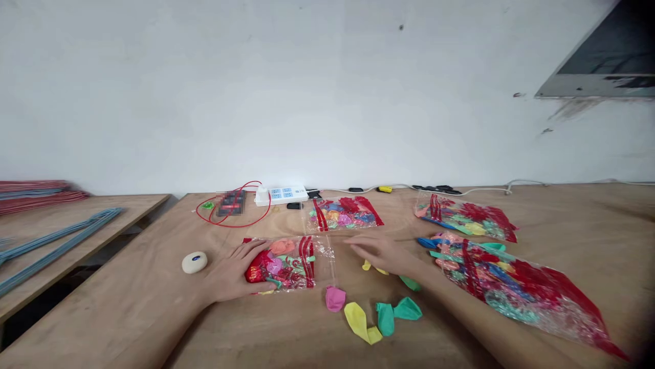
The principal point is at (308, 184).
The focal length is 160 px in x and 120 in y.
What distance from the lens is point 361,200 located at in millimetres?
557

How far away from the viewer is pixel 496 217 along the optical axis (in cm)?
48.3

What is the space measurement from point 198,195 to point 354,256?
645 mm

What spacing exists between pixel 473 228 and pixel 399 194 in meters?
0.239

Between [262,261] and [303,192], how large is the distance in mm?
329

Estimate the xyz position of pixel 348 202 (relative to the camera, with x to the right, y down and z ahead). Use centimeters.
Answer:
(13.2, 7.9, 53.9)

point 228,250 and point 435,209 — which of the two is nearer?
point 228,250

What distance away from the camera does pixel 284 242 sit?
0.424 meters

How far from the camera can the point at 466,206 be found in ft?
1.714

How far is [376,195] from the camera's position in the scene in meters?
0.640

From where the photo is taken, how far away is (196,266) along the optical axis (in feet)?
1.207

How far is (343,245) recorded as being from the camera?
0.413m

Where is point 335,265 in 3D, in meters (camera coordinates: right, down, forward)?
(0.062, 0.252, 0.380)

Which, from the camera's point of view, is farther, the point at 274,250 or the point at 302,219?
the point at 302,219

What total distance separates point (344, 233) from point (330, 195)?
8.28 inches

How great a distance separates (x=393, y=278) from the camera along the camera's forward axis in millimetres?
353

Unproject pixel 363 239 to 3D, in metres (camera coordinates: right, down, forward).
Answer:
(0.118, 0.161, 0.353)

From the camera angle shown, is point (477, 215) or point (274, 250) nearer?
point (274, 250)

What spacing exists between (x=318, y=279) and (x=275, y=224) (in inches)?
8.84

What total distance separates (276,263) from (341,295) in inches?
5.98

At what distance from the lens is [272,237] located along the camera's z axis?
0.464 m
